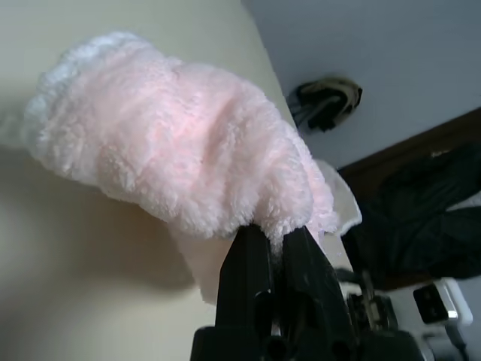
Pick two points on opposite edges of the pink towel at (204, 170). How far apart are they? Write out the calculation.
True span ≈ 10.0 cm
Edges: (63, 54), (282, 235)
Span in pixels = √((282 - 63)² + (235 - 54)²) = 284 px
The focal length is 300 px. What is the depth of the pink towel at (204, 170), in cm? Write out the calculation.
Depth = focal length × true span / span in pixels = 300 × 10.0 / 284 = 10.6 cm
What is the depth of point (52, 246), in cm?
16.1
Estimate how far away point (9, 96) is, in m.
0.175
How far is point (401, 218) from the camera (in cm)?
117.7
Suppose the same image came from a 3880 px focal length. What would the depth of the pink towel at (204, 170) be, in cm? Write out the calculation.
Depth = focal length × true span / span in pixels = 3880 × 10.0 / 284 = 136.6 cm
